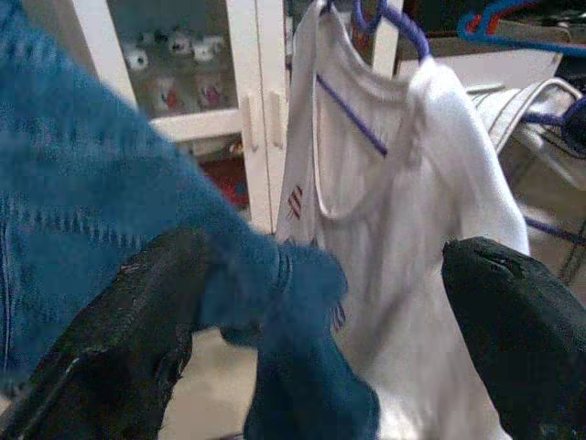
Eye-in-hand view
Measured in 3D, the distance from the surface at (x=40, y=375) to the surface at (x=207, y=260) is 4.7 cm.
From the lens, the surface at (x=330, y=102) is about 34.3 cm away.
Between the surface at (x=546, y=283) and the surface at (x=233, y=121), the more distant from the lens is the surface at (x=233, y=121).
When the surface at (x=40, y=375) and the surface at (x=207, y=260) are compared by distance to the camera, the closer is the surface at (x=40, y=375).
The segment joining the surface at (x=546, y=283) and the surface at (x=58, y=175) has a length of 14.3 cm.
The surface at (x=58, y=175) is at a depth of 12.7 cm.
